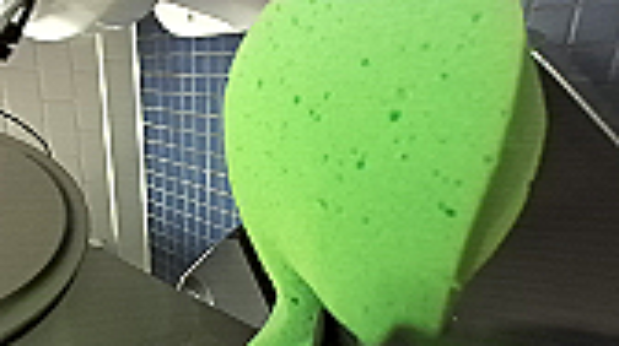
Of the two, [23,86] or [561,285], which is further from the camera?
[23,86]

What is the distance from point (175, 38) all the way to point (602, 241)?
3.309ft

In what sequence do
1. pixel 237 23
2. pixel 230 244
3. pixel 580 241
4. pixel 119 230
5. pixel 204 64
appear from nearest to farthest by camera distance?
pixel 580 241, pixel 230 244, pixel 237 23, pixel 204 64, pixel 119 230

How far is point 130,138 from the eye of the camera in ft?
3.568

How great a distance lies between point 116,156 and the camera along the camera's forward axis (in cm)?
105.6

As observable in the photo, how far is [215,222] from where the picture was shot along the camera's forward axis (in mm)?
961

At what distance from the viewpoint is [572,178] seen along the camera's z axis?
243mm

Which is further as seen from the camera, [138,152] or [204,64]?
[138,152]

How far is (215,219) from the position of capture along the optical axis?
3.141ft

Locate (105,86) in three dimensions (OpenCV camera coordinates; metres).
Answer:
(-0.608, -0.278, 0.995)

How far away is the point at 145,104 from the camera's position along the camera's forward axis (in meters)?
1.062

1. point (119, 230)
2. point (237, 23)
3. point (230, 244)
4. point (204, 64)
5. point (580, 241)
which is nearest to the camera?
point (580, 241)

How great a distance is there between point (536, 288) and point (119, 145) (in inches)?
44.88

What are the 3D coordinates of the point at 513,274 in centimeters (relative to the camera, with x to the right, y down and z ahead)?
(18.0, 8.3, 27.0)

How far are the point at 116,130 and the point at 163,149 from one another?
16.7 cm

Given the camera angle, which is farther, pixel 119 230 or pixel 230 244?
pixel 119 230

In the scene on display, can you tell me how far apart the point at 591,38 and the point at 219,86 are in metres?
0.747

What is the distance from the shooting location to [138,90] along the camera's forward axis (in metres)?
1.069

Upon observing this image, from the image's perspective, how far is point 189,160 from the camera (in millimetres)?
980

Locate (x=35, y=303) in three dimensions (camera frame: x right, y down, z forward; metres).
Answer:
(-0.148, 0.071, 0.177)

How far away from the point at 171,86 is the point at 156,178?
322mm

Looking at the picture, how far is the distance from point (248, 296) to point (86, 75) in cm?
87.0

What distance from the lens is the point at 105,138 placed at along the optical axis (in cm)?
102.0
